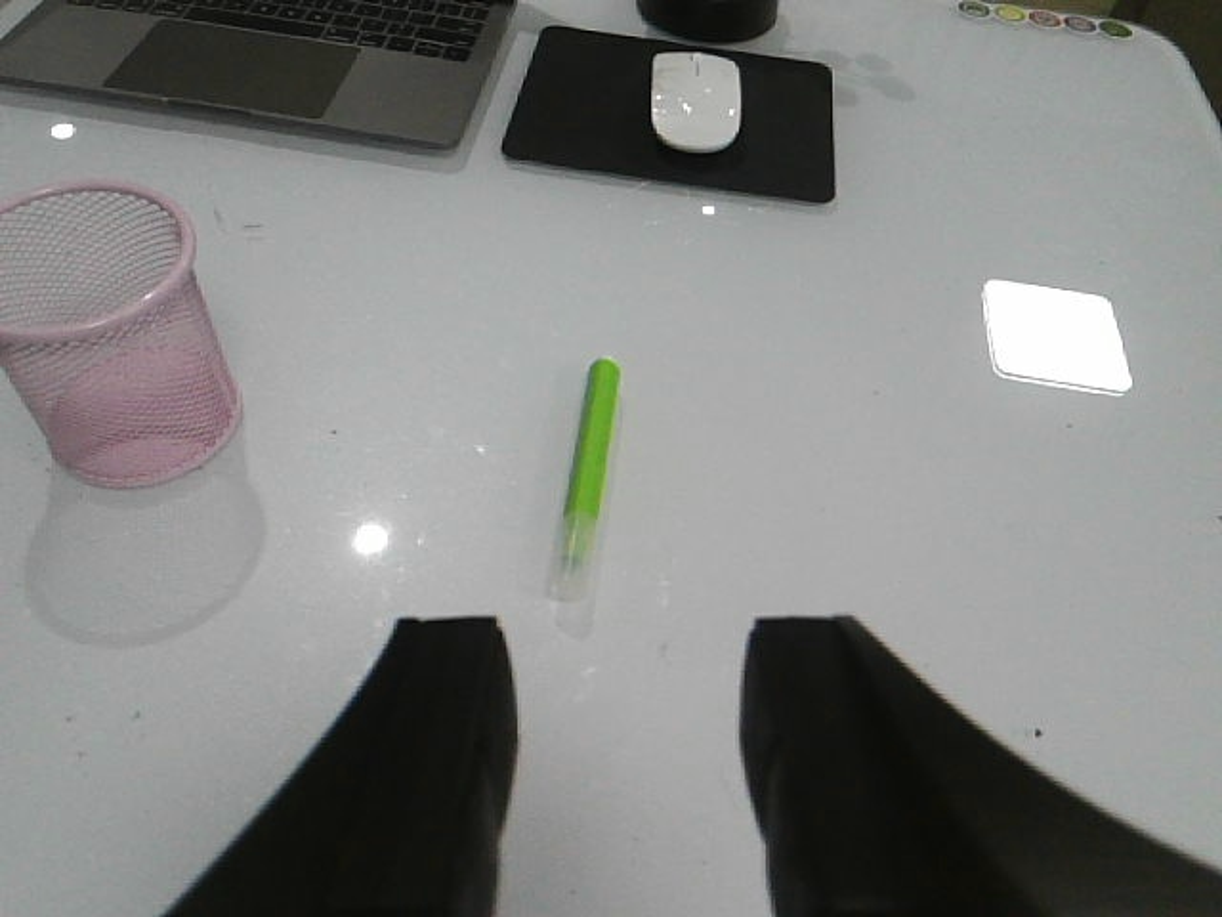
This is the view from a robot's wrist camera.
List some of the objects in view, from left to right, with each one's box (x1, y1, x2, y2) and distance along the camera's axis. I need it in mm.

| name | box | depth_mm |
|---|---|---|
| pink mesh cup | [0, 183, 241, 487] | 346 |
| gray laptop | [0, 0, 514, 147] | 616 |
| black mouse pad | [502, 27, 834, 203] | 625 |
| green pen | [552, 357, 621, 602] | 433 |
| white computer mouse | [651, 52, 741, 153] | 597 |
| white square sticker | [983, 279, 1132, 395] | 518 |

